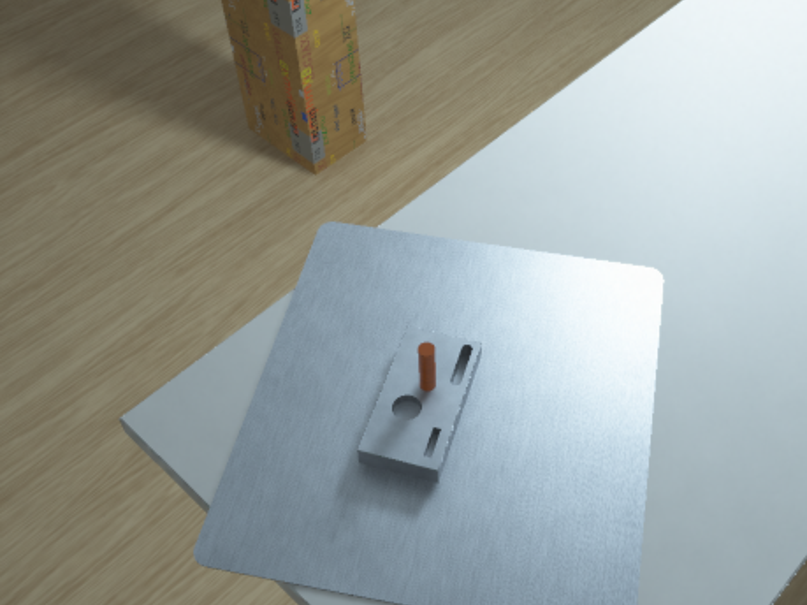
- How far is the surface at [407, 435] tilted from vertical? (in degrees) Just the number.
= 90
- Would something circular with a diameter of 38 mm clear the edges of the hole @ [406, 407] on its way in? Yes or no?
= no
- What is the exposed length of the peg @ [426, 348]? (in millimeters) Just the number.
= 55
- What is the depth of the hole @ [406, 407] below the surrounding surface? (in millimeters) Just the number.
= 10
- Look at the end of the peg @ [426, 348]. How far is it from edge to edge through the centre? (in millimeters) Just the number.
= 15
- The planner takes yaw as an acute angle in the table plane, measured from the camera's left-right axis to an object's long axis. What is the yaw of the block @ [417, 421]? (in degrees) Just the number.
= 72
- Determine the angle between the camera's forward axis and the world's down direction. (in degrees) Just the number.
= 39
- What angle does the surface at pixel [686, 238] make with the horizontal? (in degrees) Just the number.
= 0
